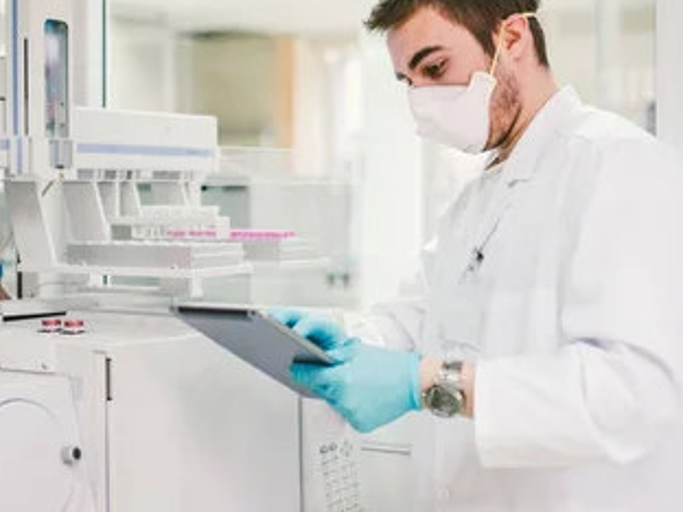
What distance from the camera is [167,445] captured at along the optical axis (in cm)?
137

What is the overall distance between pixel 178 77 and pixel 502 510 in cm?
296

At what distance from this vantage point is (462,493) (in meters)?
1.37

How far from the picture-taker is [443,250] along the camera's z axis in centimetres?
154

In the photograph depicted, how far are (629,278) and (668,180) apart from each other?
0.15m

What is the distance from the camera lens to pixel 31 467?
50.0 inches

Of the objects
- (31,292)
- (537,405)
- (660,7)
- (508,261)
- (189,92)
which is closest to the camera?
(537,405)

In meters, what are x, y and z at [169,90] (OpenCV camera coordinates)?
(-0.63, -0.61, 3.82)

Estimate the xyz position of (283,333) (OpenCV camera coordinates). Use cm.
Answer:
(-6, 9, 116)

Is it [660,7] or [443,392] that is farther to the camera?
[660,7]

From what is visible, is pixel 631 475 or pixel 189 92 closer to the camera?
pixel 631 475

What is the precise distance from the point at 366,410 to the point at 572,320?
27cm

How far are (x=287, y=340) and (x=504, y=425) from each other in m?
0.27

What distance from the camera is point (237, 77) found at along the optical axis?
327 cm

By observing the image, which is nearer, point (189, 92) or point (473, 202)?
point (473, 202)

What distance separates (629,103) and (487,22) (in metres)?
1.65

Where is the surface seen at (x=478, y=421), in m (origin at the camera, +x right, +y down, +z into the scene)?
(0.16, 0.19, 1.16)

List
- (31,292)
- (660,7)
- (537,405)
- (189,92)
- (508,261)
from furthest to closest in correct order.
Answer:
1. (189,92)
2. (31,292)
3. (660,7)
4. (508,261)
5. (537,405)

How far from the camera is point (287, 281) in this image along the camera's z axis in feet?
8.10

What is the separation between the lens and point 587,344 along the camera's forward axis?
1.18m

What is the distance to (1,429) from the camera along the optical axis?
125cm

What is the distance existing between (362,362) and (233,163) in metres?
0.91

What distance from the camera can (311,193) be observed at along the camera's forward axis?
2.34 metres
